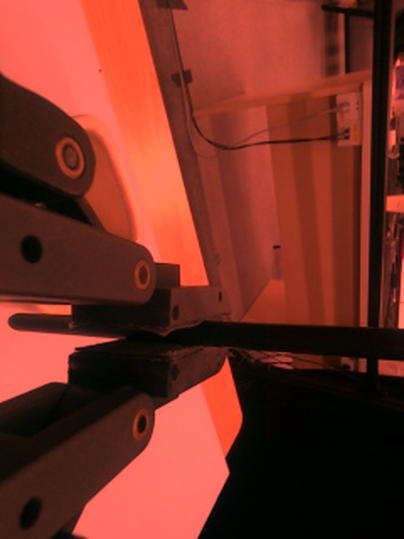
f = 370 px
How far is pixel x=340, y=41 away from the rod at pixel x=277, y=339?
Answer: It comes to 437.5 centimetres.
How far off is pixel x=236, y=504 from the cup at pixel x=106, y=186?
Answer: Best guess: 115.3 centimetres.
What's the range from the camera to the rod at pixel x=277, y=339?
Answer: The rod at pixel x=277, y=339 sits about 8.8 centimetres away.
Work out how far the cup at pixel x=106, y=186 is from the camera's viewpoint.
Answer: Estimated at 20.8 centimetres.
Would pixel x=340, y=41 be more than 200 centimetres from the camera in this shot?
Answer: yes
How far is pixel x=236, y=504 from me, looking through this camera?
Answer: It's roughly 106.1 centimetres from the lens.
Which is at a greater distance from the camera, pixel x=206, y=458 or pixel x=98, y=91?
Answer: pixel x=206, y=458
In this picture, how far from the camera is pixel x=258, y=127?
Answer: Somewhere near 215.9 centimetres.
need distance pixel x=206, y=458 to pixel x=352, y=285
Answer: ~127.0 centimetres
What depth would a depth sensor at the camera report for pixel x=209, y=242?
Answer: 180.3 centimetres from the camera.
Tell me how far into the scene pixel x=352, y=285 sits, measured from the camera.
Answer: 159.0 centimetres from the camera.
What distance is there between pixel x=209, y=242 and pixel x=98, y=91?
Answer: 149.1 centimetres or so.
